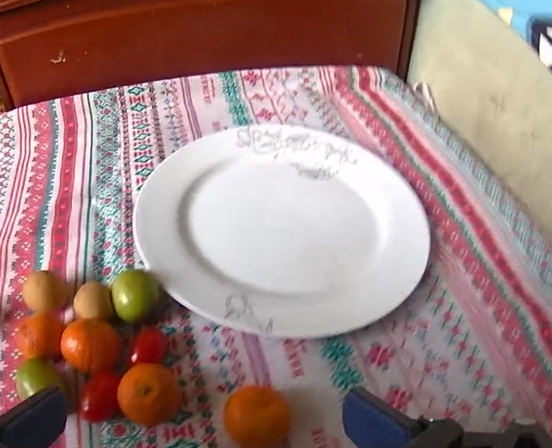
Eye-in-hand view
1. in the picture how much farther away the surface at column 551, row 312 is than the surface at column 304, row 397
4.5 cm
2. Nearer to camera: the surface at column 50, row 348, or the surface at column 301, row 149?
the surface at column 50, row 348
3. The surface at column 268, row 201 is how far from the camera?
31.6 cm
4. If you measured straight from the surface at column 268, row 201 to the surface at column 304, row 397 with a ruler, what would you get?
15.2 cm
5. If I'm looking through this camera, how far away is the surface at column 107, row 416?
18.9 cm
6. distance from the surface at column 107, row 416 to the surface at column 50, row 348?
5.2 cm
7. Estimate the true distance between the surface at column 207, row 432 and the surface at column 551, row 312.
24.9 cm
